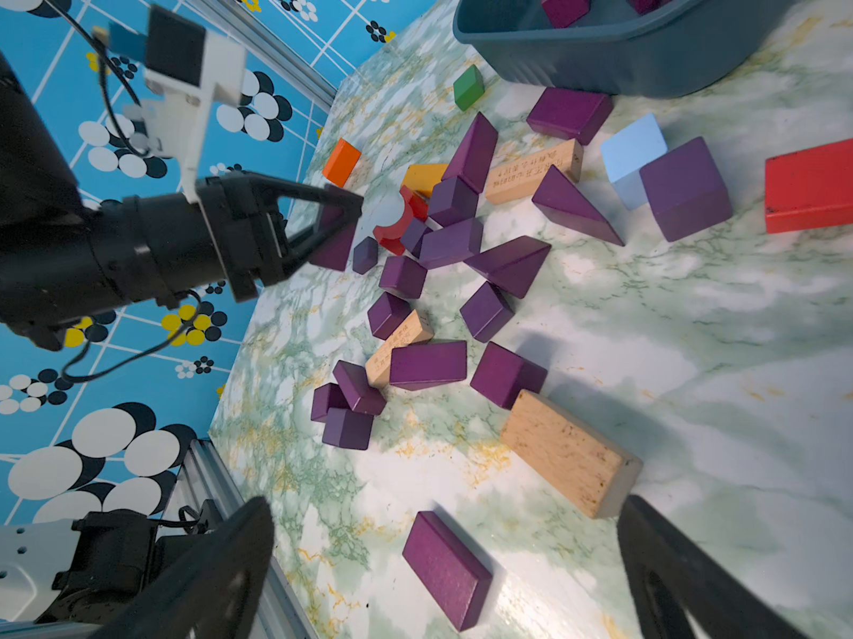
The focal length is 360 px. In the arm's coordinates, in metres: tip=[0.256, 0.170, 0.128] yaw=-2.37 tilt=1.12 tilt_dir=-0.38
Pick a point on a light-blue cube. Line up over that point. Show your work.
Light-blue cube: at (637, 145)
Where the gripper would land: (599, 520)
Offset right in the picture ~ 0.067 m
Offset up in the picture ~ 0.166 m
Picture right, in the arm's axes = (cos(yaw), sin(yaw)) = (cos(-2.37), sin(-2.37)) = (-0.717, -0.697)
Picture up, in the arm's axes = (-sin(yaw), cos(yaw)) = (0.697, -0.717)
Move = offset right * picture right + offset up * picture up = 0.067 * (-0.717, -0.697) + 0.166 * (0.697, -0.717) = (0.068, -0.166) m
New position = tip + move = (0.256, 0.170) + (0.068, -0.166) = (0.324, 0.004) m
Length of the move = sqrt(0.068**2 + (-0.166)**2) = 0.179 m
Lined up before the move (within 0.02 m)? 0.179 >= 0.02, so no
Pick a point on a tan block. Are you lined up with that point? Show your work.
Tan block: at (587, 467)
Where the gripper would land: (599, 520)
Offset right in the picture ~ 0.010 m, after correcting for the viewing angle (in raw pixels, the point is left of the landing spot)
Offset up in the picture ~ 0.019 m
Picture right, in the arm's axes = (cos(yaw), sin(yaw)) = (cos(-2.37), sin(-2.37)) = (-0.717, -0.697)
Picture up, in the arm's axes = (-sin(yaw), cos(yaw)) = (0.697, -0.717)
Move = offset right * picture right + offset up * picture up = 0.010 * (-0.717, -0.697) + 0.019 * (0.697, -0.717) = (0.006, -0.021) m
New position = tip + move = (0.256, 0.170) + (0.006, -0.021) = (0.262, 0.149) m
Length of the move = sqrt(0.006**2 + (-0.021)**2) = 0.022 m
Lined up (within 0.02 m)? 0.022 >= 0.02, so no
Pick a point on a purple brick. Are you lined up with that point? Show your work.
Purple brick: at (456, 578)
Where the gripper would land: (599, 520)
Offset right in the picture ~ -0.080 m
Offset up in the picture ~ -0.027 m
Picture right, in the arm's axes = (cos(yaw), sin(yaw)) = (cos(-2.37), sin(-2.37)) = (-0.717, -0.697)
Picture up, in the arm's axes = (-sin(yaw), cos(yaw)) = (0.697, -0.717)
Move = offset right * picture right + offset up * picture up = -0.080 * (-0.717, -0.697) + (-0.027) * (0.697, -0.717) = (0.039, 0.075) m
New position = tip + move = (0.256, 0.170) + (0.039, 0.075) = (0.295, 0.245) m
Length of the move = sqrt(0.039**2 + 0.075**2) = 0.085 m
Lined up (within 0.02 m)? 0.085 >= 0.02, so no
